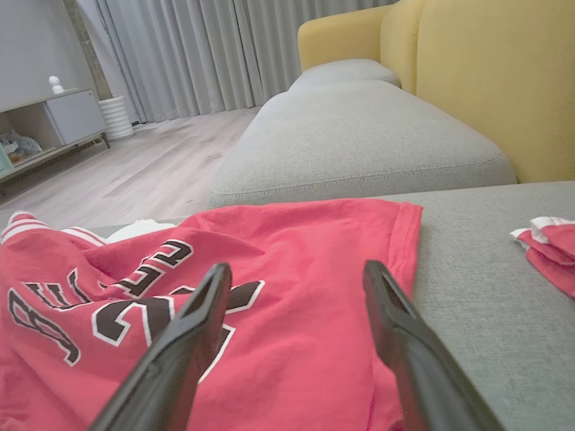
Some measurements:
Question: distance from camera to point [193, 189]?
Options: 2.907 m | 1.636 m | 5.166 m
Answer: 1.636 m

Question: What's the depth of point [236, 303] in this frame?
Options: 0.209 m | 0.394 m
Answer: 0.209 m

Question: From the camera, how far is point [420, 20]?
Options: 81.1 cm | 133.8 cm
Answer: 133.8 cm

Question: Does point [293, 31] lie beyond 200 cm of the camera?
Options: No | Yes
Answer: Yes

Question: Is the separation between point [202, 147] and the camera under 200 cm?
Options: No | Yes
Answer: No

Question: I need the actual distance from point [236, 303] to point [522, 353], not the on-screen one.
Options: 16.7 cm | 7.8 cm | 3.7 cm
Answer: 16.7 cm

